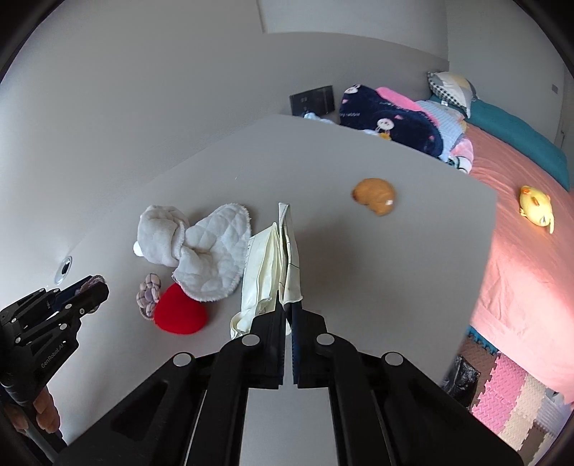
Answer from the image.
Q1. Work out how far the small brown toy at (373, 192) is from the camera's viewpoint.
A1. Around 205 mm

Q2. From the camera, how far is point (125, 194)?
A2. Around 328 mm

